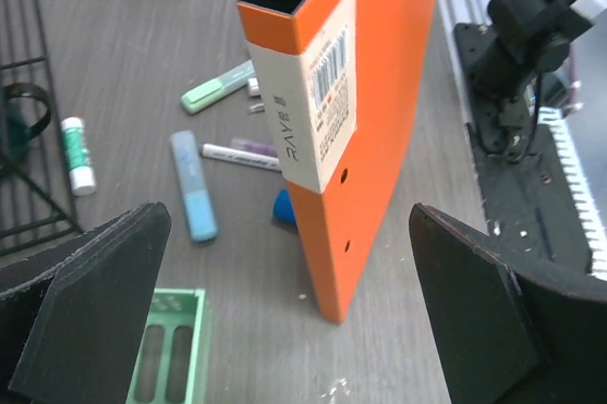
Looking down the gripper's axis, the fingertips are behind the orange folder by 2.1 in.
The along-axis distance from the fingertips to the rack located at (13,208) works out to 5.4 in.
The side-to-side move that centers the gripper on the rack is 10.0 in left.
